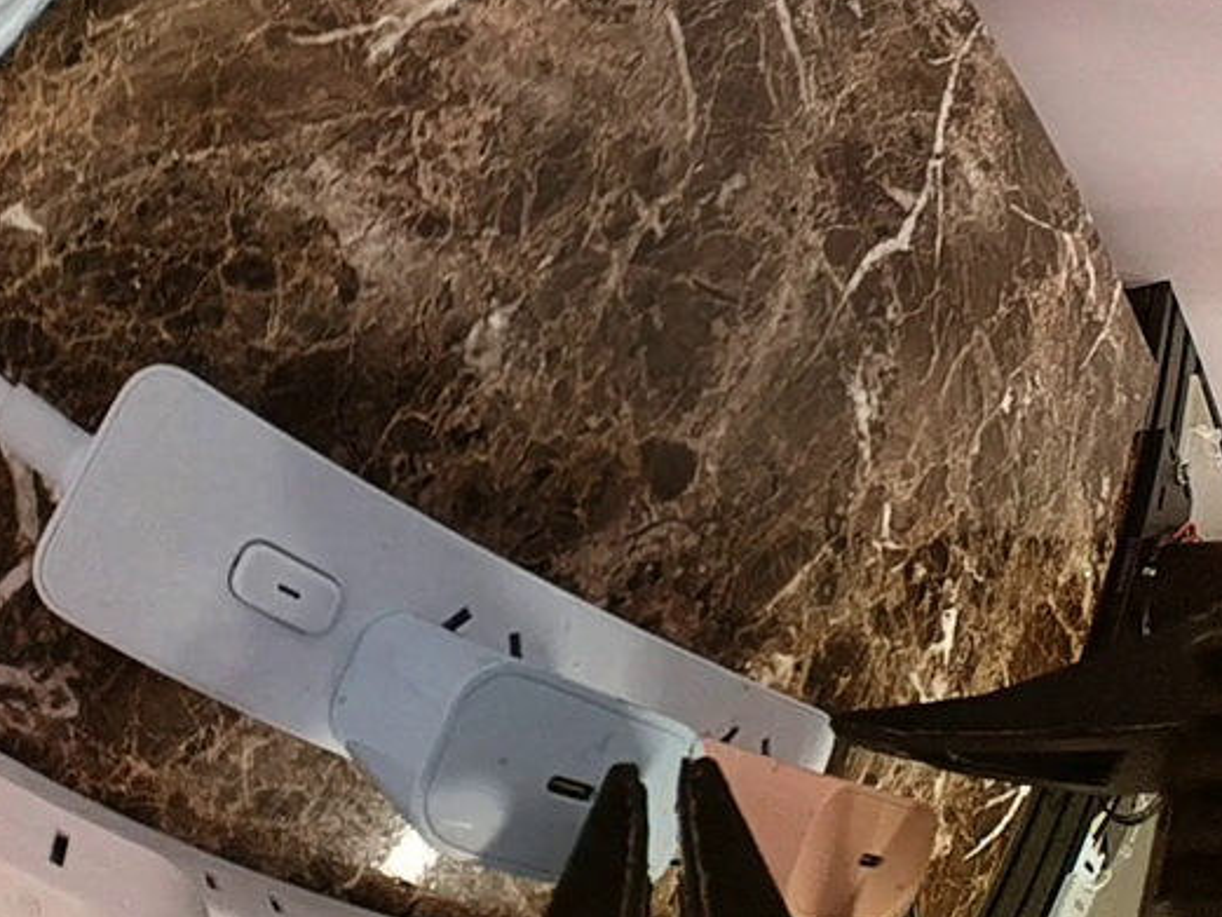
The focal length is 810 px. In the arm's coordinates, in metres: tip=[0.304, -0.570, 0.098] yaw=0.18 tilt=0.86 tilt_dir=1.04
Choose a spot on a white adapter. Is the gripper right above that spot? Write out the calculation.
White adapter: at (491, 751)
Where the gripper would land: (436, 688)
Gap right in the picture ≈ -0.020 m, after correcting for the viewing angle (in raw pixels, the point is right of the landing spot)
Gap up in the picture ≈ 0.008 m, after correcting for the viewing angle (in raw pixels, the point is below the landing spot)
Picture right, in the arm's axes = (cos(yaw), sin(yaw)) = (cos(0.18), sin(0.18)) = (0.984, 0.179)
Picture up, in the arm's axes = (-sin(yaw), cos(yaw)) = (-0.179, 0.984)
Move = gap right * picture right + gap up * picture up = -0.020 * (0.984, 0.179) + 0.008 * (-0.179, 0.984) = (-0.021, 0.004) m
Target = tip + move = (0.304, -0.570) + (-0.021, 0.004) = (0.283, -0.566) m
Length of the move = sqrt((-0.021)^2 + 0.004^2) = 0.021 m
Lined up (within 0.02 m)? 0.021 >= 0.02, so no
